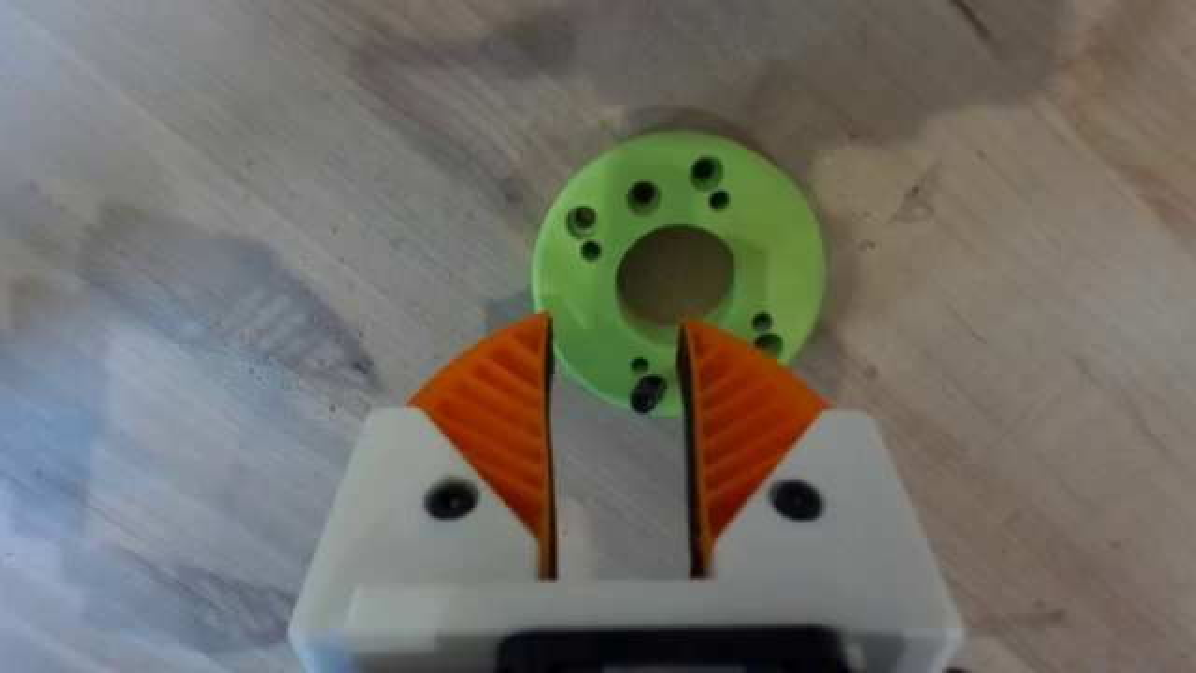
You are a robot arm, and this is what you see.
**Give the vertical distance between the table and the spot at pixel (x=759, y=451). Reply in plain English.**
Its height is 11.8 cm.

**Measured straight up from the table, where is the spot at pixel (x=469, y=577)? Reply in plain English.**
Its height is 14.5 cm.

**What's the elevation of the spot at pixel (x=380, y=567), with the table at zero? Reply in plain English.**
Its height is 14.4 cm.

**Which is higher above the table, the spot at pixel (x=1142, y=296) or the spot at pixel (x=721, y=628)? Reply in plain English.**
The spot at pixel (x=721, y=628) is higher.

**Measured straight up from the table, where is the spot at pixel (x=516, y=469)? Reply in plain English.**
It's 12.3 cm up.

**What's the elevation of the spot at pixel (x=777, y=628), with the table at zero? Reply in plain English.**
Its height is 15.1 cm.

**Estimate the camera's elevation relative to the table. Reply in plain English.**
The camera is at 21.4 cm.

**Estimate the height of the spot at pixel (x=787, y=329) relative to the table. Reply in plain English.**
Its height is 1.8 cm.

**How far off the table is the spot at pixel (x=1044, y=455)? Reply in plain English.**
Its height is 0.0 cm.

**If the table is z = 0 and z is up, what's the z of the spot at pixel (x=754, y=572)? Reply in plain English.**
It's 14.4 cm up.

